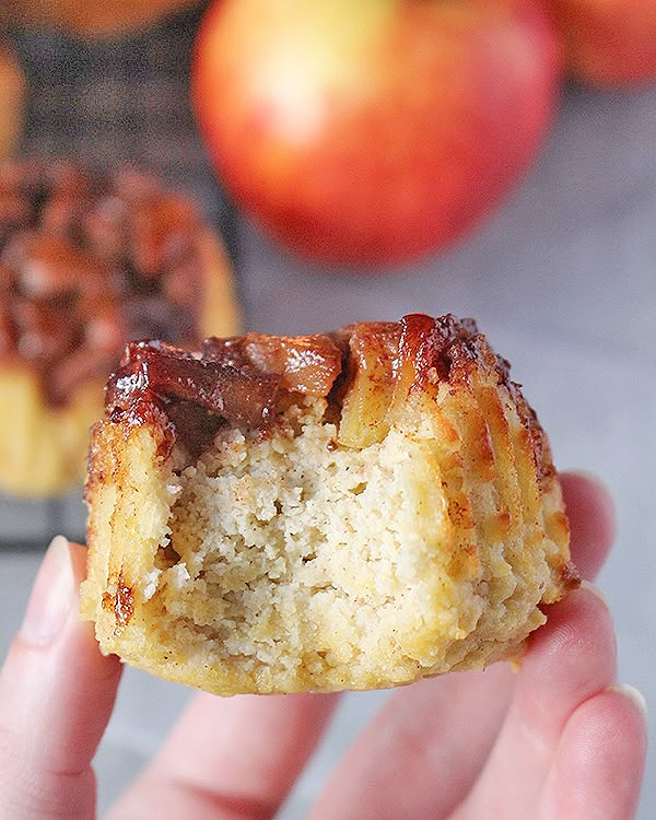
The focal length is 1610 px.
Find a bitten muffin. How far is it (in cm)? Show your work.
Location: (321, 512)
Opposite edges: (90, 525), (558, 494)
Size in the image = sqrt((558 - 90)^2 + (525 - 494)^2) = 469 px
Real size ≈ 6.0 cm
Depth = focal length * real size / size in the image = 1610 * 6.0 / 469 = 20.6 cm
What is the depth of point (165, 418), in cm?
20.7
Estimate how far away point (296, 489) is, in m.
0.210
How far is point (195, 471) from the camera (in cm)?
21.0
